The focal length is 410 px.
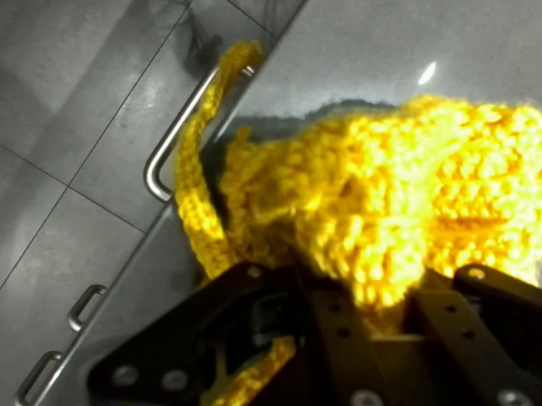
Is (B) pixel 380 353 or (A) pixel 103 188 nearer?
(B) pixel 380 353

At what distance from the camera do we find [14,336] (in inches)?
41.86

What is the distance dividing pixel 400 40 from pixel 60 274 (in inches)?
43.14

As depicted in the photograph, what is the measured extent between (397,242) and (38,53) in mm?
1093

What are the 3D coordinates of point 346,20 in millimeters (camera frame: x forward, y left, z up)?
(171, -31, 75)

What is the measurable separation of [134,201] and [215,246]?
972mm

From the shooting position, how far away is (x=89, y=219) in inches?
41.37

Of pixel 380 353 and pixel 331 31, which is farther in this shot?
pixel 331 31

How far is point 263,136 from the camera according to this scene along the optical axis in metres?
0.173

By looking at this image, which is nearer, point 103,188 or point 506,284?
point 506,284

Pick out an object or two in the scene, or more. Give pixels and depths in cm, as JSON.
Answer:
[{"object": "cloth", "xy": [494, 180], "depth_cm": 13.7}]

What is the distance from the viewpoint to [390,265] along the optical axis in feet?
0.361

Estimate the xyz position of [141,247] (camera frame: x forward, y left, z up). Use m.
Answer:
(0.173, 0.054, -0.019)

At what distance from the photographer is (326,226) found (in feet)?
0.376

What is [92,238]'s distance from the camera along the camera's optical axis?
105.9cm

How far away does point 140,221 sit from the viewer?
107.0 centimetres

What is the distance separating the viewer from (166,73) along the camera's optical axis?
1022mm

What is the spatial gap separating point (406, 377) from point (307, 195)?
0.181 ft
